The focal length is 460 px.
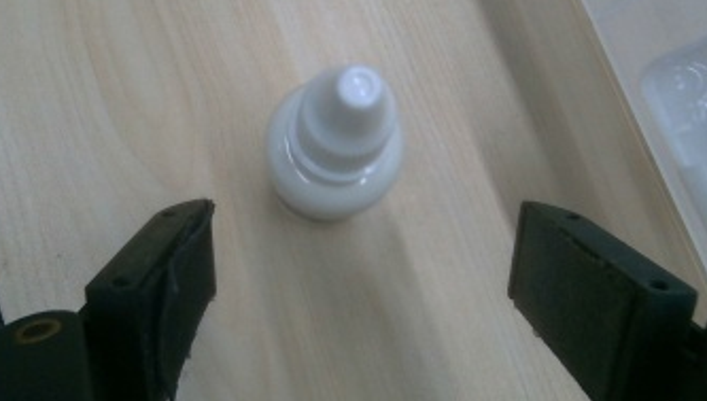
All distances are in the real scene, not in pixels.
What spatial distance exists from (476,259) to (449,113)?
0.160ft

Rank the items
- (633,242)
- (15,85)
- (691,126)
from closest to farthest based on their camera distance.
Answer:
1. (691,126)
2. (15,85)
3. (633,242)

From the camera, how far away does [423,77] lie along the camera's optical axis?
15.5 cm

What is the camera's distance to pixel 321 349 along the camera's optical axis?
0.469 ft

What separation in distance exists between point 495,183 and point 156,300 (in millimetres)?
118

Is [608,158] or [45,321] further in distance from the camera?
[608,158]

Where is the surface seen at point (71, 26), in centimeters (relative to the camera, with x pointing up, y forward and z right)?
(5.6, 14.0, -9.0)

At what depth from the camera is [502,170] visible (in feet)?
0.512

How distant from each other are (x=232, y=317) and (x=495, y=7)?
0.135 m

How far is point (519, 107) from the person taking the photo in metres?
0.159

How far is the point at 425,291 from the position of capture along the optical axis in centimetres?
14.9

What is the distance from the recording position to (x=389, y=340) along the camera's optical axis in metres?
0.146

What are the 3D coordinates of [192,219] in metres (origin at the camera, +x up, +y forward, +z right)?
(-0.004, 0.087, -0.031)

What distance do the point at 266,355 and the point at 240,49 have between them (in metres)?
0.097

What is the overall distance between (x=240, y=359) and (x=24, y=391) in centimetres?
9.3

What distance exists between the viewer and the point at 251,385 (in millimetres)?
139

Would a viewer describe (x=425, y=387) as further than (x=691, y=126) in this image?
Yes

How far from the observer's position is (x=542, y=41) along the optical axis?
162 millimetres

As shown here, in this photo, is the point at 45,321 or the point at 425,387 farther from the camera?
the point at 425,387

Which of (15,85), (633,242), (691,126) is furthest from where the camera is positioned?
(633,242)

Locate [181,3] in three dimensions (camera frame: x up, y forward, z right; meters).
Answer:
(0.064, 0.146, -0.056)

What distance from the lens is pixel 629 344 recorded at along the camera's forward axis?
7.1 centimetres

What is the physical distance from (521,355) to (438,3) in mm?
119
